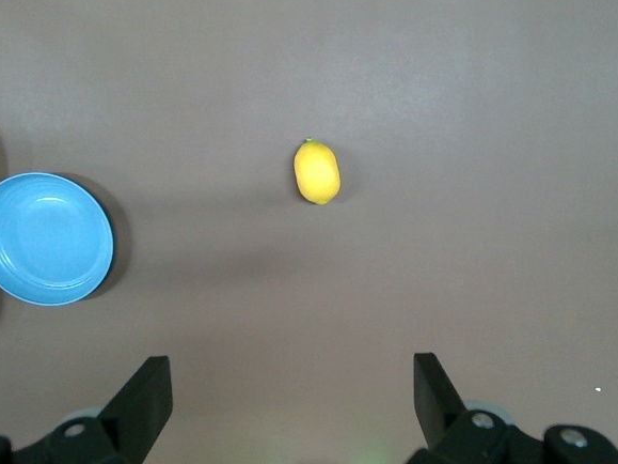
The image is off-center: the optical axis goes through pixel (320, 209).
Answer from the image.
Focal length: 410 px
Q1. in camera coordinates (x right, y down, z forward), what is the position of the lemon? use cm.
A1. [-0.6, -5.1, 55.1]

